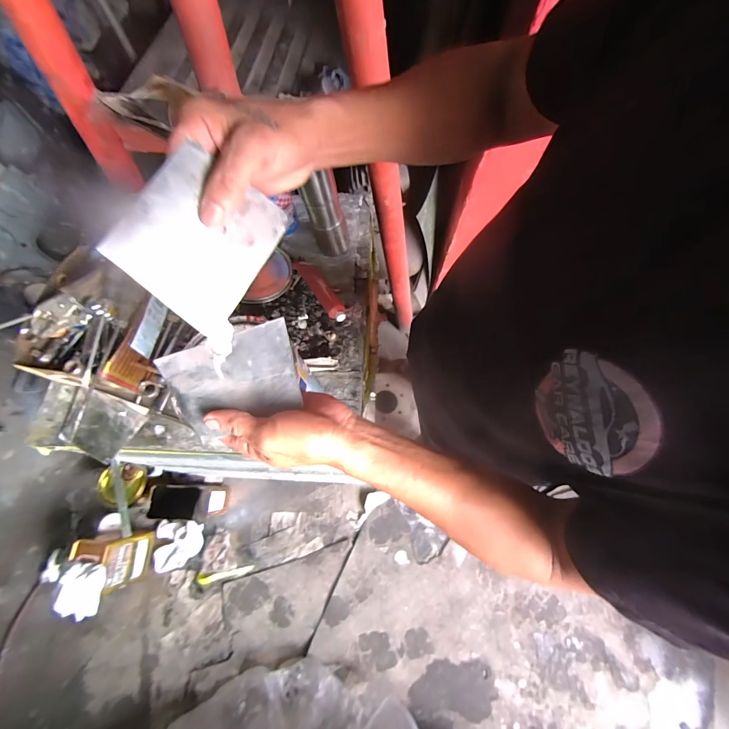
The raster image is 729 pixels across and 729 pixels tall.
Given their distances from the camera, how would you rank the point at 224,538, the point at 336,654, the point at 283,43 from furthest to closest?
the point at 283,43
the point at 224,538
the point at 336,654

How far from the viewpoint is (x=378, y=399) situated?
130.2 centimetres

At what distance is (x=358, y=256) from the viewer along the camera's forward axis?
71.6 centimetres

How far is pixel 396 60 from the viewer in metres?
0.909

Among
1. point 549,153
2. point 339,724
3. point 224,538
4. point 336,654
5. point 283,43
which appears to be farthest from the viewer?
point 283,43

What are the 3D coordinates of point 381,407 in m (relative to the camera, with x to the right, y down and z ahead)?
(0.068, 0.169, 1.297)

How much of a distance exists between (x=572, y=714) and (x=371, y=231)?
5.201ft

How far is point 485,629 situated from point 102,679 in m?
1.277

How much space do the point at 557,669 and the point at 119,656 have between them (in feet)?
4.775

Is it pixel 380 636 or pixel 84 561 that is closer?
pixel 84 561

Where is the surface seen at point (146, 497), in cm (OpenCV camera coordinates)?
(-74.9, 45.6, 113.2)

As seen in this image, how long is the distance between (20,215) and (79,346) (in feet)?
3.788

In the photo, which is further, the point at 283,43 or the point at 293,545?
the point at 283,43

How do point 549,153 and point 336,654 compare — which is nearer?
point 549,153

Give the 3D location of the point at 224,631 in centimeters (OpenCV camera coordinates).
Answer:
(-47.8, 91.3, 112.8)

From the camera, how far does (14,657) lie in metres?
1.106

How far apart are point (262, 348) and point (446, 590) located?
1.246 meters

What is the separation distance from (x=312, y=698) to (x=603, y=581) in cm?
113.2

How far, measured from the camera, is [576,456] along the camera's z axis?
0.223m

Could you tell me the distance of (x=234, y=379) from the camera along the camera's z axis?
31.9 cm

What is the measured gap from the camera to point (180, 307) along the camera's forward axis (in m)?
0.248

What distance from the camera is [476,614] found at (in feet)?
3.783

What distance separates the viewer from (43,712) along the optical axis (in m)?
1.055
